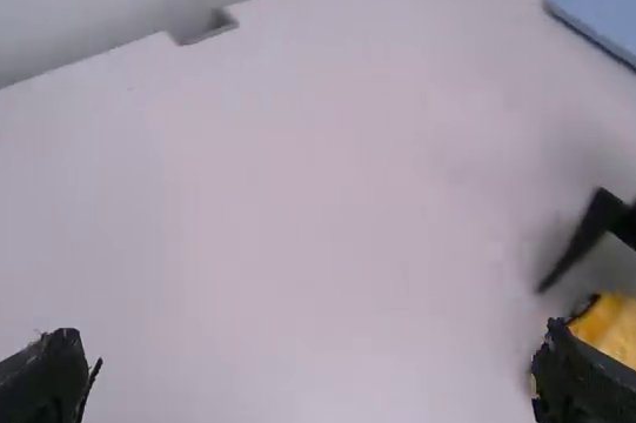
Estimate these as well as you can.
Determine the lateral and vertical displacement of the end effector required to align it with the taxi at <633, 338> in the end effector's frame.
right 7.5 inches, down 4.8 inches
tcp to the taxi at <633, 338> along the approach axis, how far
around 5.1 inches
